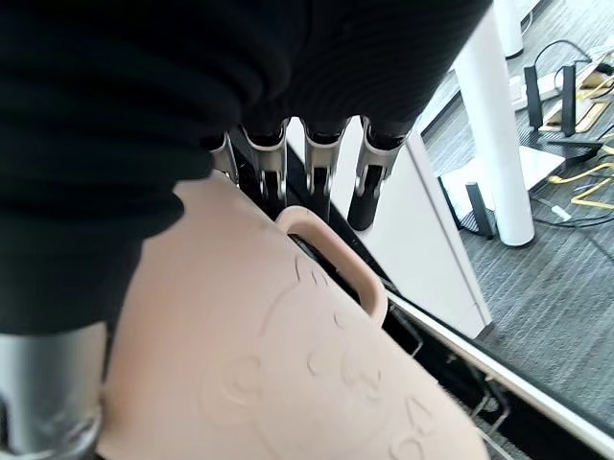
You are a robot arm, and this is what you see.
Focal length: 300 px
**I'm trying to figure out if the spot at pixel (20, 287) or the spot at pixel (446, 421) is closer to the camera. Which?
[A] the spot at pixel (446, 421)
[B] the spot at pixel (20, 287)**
B

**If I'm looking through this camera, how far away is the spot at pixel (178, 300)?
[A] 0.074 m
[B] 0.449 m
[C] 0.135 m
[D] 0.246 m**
A

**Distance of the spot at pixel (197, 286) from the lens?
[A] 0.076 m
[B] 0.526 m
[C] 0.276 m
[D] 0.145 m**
A

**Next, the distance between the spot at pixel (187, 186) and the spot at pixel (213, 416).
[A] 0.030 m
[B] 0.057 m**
B

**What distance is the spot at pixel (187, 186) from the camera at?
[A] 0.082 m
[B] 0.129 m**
A

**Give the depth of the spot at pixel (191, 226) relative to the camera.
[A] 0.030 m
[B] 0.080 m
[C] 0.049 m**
B

